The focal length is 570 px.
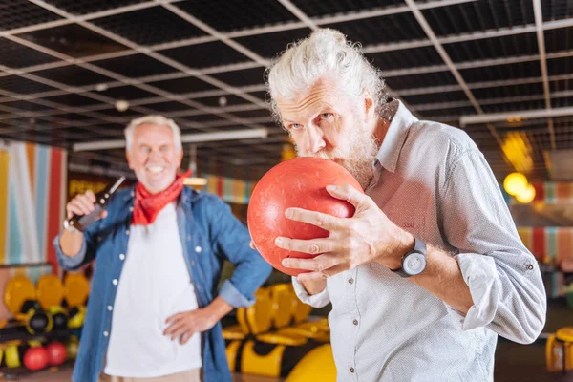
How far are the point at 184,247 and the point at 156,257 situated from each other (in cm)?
15

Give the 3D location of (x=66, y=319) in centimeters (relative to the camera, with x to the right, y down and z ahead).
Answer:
(-324, 189, 841)

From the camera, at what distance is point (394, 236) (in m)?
1.16

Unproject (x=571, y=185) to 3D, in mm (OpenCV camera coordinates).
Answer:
(8965, -165, 17938)

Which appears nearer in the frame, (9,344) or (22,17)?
(22,17)

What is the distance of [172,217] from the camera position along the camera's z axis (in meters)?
3.02

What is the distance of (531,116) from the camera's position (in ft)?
27.8

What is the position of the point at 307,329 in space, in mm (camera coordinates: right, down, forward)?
(298, 1927, 7910)

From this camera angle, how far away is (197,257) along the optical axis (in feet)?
9.70

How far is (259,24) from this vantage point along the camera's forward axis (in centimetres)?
498

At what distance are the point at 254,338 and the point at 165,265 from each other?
4.41m

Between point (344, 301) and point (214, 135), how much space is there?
7089 millimetres

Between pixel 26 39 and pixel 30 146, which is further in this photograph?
pixel 30 146

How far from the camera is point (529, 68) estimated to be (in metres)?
6.29

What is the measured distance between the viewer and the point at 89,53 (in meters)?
5.70

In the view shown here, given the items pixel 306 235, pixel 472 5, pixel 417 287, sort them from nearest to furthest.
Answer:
pixel 306 235 → pixel 417 287 → pixel 472 5

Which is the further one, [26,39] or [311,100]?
[26,39]

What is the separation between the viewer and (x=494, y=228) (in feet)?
4.42

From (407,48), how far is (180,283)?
12.2ft

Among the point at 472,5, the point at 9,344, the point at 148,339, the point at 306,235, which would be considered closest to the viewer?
the point at 306,235

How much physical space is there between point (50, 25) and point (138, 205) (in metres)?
2.74

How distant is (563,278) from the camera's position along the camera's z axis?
646 inches

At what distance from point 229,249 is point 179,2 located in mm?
2300
